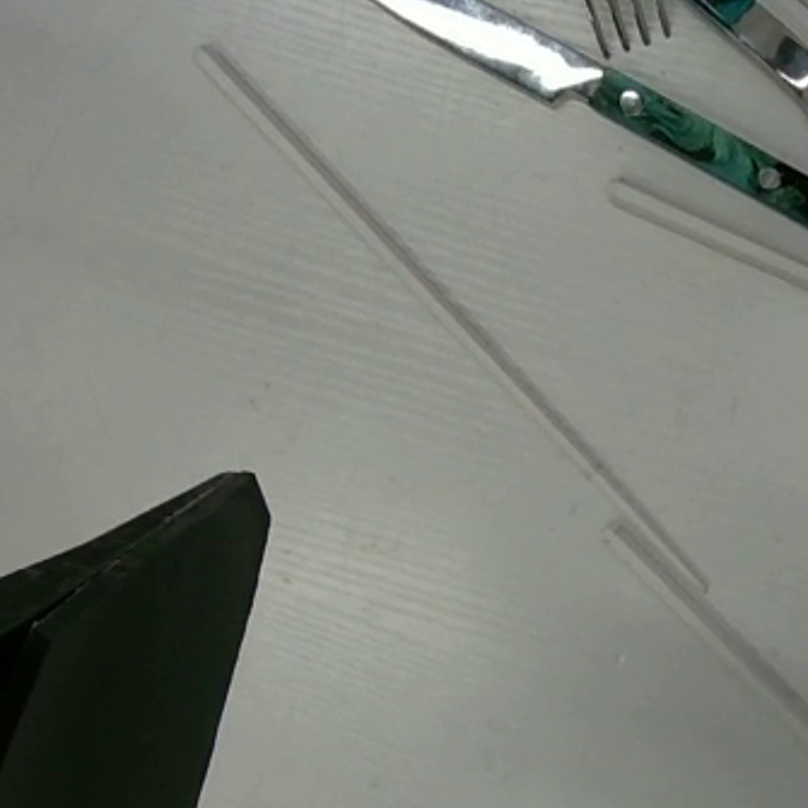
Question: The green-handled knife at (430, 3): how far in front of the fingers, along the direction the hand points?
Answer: around 7 inches

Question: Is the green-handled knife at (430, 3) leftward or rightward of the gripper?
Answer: left

